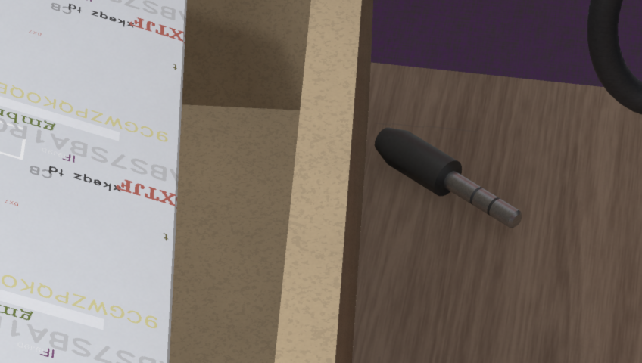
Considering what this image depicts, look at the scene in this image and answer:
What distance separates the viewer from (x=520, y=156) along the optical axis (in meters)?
0.884

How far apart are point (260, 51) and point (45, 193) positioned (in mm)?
262

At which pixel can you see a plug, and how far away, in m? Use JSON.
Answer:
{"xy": [439, 172], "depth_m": 0.857}

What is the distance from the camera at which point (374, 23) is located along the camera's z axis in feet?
8.052

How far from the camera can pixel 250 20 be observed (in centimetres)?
87.6

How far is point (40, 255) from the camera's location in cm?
60.8

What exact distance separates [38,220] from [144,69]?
8.2 cm

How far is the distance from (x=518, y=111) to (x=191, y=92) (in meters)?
0.111

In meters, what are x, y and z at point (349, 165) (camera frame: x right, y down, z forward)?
(0.006, -0.003, 0.596)

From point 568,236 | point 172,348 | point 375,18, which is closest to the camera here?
point 172,348

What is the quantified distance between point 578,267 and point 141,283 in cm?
25.6

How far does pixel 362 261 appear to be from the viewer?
83.8 centimetres

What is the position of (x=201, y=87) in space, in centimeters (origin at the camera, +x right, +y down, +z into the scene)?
(-4.0, -3.2, 89.3)

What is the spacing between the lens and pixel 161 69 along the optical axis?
691 mm

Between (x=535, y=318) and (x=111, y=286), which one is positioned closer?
(x=111, y=286)

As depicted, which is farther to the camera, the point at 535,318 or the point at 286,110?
the point at 286,110

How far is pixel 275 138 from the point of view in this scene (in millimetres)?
884

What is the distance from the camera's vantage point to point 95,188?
637 mm
